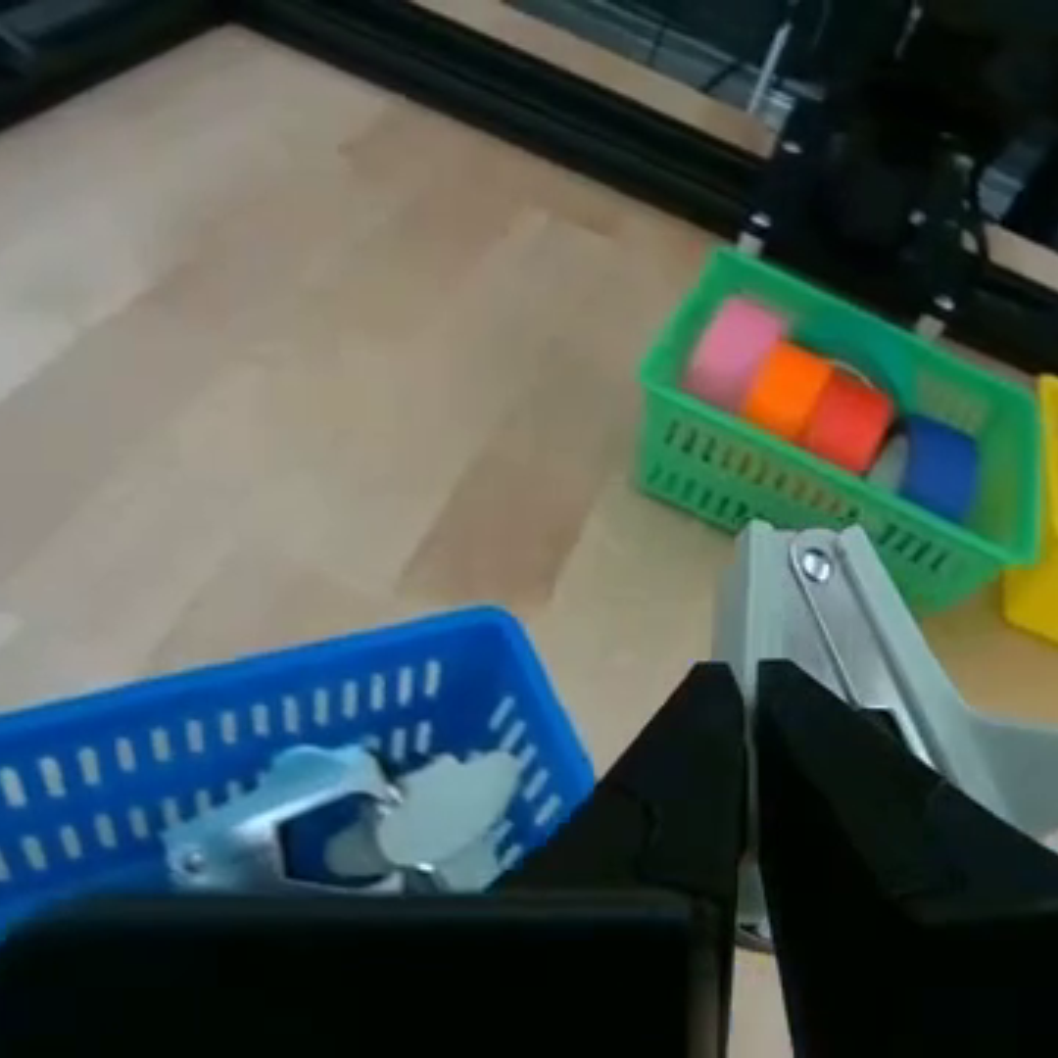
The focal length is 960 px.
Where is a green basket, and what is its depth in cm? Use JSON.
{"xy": [730, 471], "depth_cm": 33.9}
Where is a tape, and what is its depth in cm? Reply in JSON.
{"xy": [742, 336], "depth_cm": 34.8}
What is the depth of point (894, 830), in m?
0.066
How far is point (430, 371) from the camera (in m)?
0.376
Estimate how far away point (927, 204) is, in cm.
48.9
